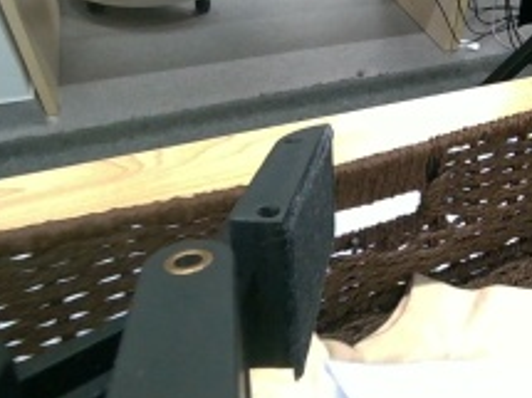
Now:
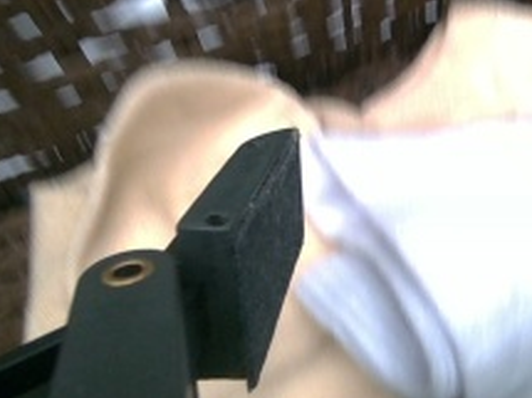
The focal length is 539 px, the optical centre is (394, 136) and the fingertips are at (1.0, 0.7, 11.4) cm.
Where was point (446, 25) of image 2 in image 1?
[410, 291]
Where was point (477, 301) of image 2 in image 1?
out of view
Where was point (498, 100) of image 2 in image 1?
[439, 346]
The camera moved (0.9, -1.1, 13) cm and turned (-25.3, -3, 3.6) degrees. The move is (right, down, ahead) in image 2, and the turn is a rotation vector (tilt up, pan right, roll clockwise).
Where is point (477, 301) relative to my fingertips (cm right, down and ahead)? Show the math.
In image 1: out of view, so can't triangulate
Depth by eye ≈ 11.6 cm
Right of the camera = (x - centre x) · depth / focal length = (477 - 394) · 11.6 / 539 = 1.8 cm
Down from the camera = (y - centre y) · depth / focal length = (301 - 136) · 11.6 / 539 = 3.6 cm
Offset = (right, down, depth) - fingertips = (1.8, 3.6, 11.6) - (1.0, 0.7, 11.4) = (0.8, 2.9, 0.2) cm
Between the fingers? no
